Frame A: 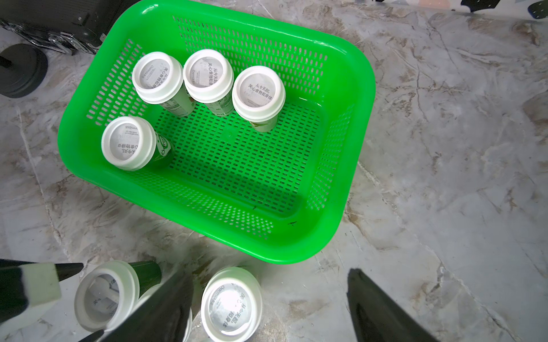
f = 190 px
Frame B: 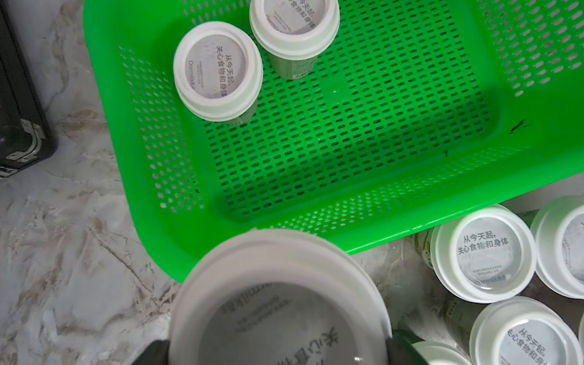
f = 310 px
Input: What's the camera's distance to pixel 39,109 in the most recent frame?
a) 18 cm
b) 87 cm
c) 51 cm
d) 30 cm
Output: d)
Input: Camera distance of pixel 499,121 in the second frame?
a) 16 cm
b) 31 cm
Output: b)
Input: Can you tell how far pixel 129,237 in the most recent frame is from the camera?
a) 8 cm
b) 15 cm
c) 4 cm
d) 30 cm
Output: d)
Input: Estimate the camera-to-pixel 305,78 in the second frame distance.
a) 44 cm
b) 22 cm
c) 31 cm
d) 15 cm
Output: c)
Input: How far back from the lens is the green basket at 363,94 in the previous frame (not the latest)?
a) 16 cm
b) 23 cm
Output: b)
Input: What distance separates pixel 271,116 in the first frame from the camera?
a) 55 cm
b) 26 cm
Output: b)
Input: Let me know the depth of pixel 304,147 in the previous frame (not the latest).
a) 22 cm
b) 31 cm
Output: b)
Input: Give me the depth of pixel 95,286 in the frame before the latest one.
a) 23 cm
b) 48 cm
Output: a)
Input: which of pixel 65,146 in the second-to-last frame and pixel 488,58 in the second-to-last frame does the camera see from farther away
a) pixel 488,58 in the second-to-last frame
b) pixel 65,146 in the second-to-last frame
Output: a)
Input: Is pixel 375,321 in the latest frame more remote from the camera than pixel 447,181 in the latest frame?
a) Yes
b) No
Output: b)
